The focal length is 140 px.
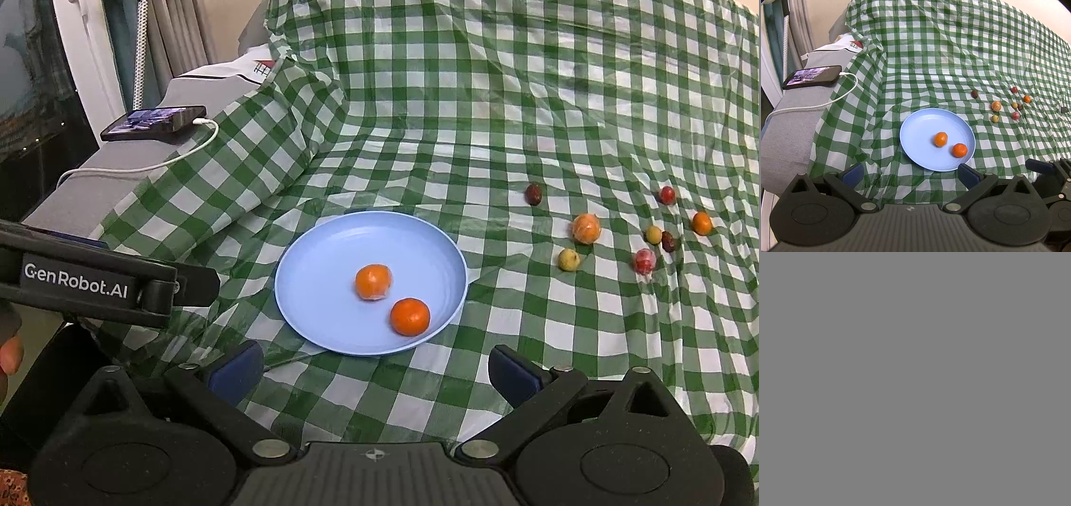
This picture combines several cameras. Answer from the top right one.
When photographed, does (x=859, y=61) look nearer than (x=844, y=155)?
No

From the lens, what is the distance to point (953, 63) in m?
0.608

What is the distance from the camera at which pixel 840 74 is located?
11.56 inches

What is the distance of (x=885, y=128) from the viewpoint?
0.393 metres

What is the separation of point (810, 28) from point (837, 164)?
3.260 ft

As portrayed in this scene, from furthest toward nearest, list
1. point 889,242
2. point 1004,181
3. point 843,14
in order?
point 843,14 > point 1004,181 > point 889,242

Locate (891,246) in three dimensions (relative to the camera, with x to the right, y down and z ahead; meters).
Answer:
(-0.007, 0.040, 0.037)

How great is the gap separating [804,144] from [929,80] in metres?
0.505

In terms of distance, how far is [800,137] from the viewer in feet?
0.624

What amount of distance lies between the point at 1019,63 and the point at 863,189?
924 mm

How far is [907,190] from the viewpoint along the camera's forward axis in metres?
0.283

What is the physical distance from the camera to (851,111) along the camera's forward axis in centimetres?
31.6

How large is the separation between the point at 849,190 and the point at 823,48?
0.500 meters

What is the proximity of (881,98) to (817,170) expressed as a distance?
1.129 ft

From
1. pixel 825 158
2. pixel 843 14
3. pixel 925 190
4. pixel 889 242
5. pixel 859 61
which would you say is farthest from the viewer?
pixel 843 14

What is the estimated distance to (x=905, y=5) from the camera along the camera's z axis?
0.468m

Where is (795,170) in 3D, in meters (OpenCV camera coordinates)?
(-0.174, 0.061, 0.158)

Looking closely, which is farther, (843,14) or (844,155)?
(843,14)

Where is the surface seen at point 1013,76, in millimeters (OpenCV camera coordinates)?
(563, -295, 617)

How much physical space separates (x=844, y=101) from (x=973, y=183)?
311 millimetres

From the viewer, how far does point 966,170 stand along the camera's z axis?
119mm

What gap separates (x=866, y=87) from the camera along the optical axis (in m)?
0.406

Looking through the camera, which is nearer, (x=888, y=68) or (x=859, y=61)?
(x=859, y=61)
